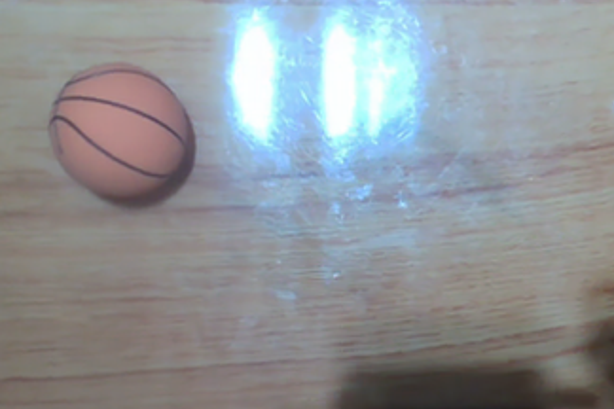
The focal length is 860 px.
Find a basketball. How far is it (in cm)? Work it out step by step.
Pixel: (118, 124)
Opposite edges: (70, 82), (170, 182)
Size in the image = √((170 − 70)² + (182 − 82)²) = 141 px
Real size ≈ 6.1 cm
Distance = focal length × real size / size in the image = 860 × 6.1 / 141 = 37.2 cm
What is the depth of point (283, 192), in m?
0.427
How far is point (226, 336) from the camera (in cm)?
43.1
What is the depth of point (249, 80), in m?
0.424
